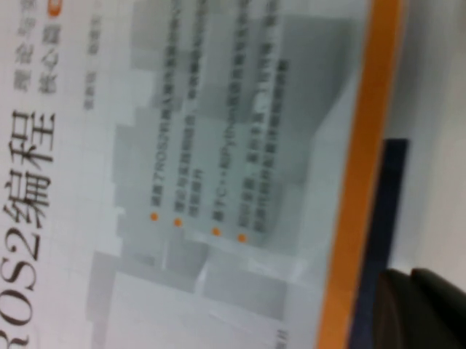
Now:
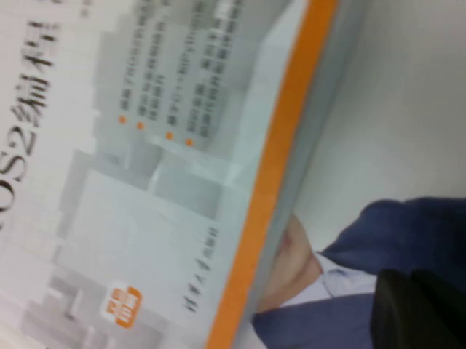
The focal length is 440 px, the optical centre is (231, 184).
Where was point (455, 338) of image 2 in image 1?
on the gripper
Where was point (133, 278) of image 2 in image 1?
out of view
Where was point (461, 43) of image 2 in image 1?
out of view
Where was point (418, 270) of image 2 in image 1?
on the gripper
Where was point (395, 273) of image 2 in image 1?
on the gripper
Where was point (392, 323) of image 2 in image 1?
on the gripper
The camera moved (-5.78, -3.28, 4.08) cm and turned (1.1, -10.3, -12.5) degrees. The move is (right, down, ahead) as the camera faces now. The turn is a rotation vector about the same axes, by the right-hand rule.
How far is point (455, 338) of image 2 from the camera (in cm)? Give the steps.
Same point in image 1: it moves with the camera, so can't triangulate
Estimated depth ~ 8.3 cm
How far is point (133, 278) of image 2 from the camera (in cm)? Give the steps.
Same point in image 1: out of view, so can't triangulate
Estimated depth ~ 16.6 cm
